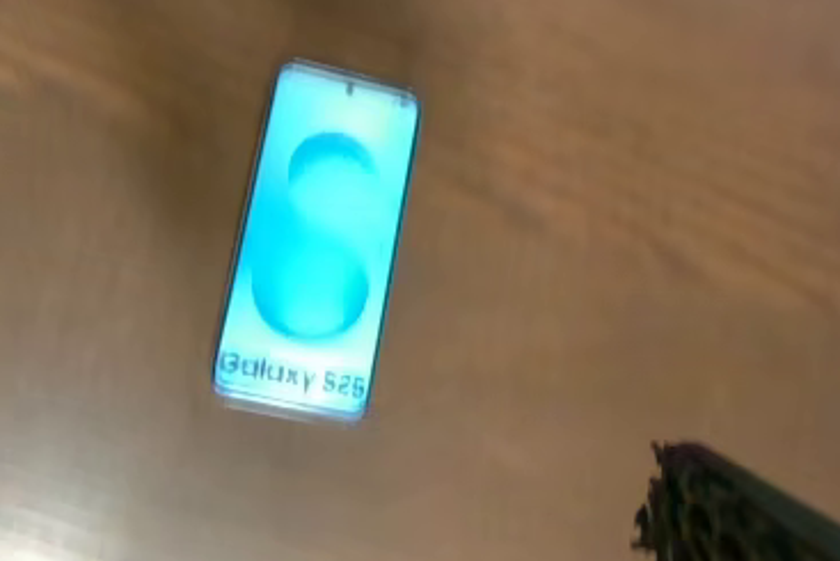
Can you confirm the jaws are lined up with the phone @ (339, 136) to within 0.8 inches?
no
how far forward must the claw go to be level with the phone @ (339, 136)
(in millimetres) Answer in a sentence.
Depth-wise, along the approach, the phone @ (339, 136) lies in front of the fingers by 245 millimetres.
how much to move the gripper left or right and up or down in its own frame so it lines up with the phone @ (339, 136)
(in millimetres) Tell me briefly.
Shift 13 millimetres to the right and 40 millimetres down.
